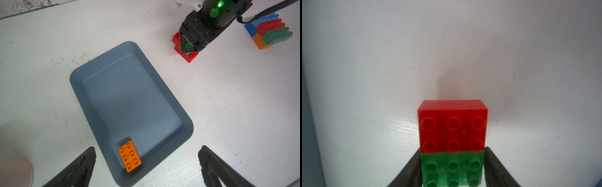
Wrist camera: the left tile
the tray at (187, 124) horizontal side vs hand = right
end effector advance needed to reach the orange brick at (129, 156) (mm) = 77
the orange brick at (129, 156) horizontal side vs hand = left
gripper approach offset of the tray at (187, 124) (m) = 0.125
